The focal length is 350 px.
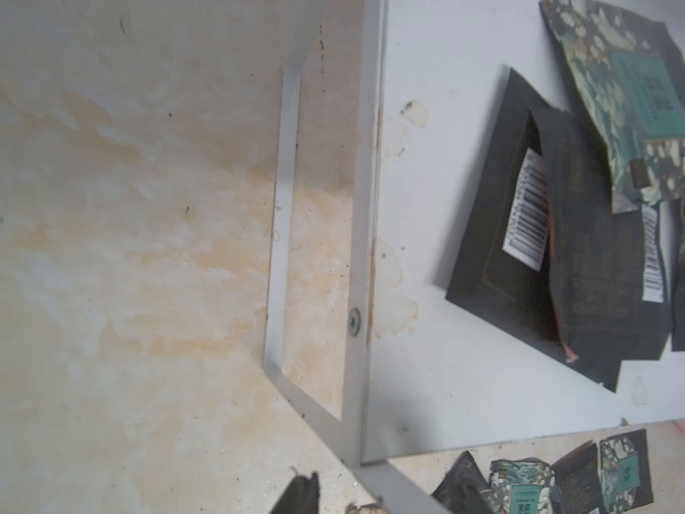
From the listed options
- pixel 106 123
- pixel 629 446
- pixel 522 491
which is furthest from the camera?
pixel 629 446

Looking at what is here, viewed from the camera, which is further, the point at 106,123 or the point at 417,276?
the point at 106,123

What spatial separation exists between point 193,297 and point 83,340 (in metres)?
0.059

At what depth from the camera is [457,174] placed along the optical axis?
0.108m

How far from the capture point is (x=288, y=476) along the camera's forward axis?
233 millimetres

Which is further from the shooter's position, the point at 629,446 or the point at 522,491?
the point at 629,446

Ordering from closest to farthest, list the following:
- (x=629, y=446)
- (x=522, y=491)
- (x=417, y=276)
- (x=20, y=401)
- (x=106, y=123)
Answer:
1. (x=417, y=276)
2. (x=20, y=401)
3. (x=106, y=123)
4. (x=522, y=491)
5. (x=629, y=446)

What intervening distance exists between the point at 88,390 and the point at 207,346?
0.064 metres

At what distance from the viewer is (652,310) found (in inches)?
4.91

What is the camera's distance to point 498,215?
10.8 cm

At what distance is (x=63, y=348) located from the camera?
202mm

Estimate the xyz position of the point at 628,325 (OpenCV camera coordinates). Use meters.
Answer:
(0.104, 0.023, 0.117)

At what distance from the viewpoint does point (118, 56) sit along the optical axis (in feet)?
0.753

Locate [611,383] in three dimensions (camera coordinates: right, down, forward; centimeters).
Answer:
(9.6, 4.2, 11.4)

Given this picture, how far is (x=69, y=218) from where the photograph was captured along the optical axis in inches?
8.31

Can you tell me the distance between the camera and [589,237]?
0.113 meters

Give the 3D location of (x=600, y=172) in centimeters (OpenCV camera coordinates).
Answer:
(9.2, -2.8, 11.9)

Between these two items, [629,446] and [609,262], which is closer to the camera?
[609,262]

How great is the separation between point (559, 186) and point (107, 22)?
10.28 inches

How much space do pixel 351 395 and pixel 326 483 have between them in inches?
7.43

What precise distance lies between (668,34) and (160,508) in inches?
13.88

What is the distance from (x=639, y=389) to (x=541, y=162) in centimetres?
9.9

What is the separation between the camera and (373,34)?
0.106 metres
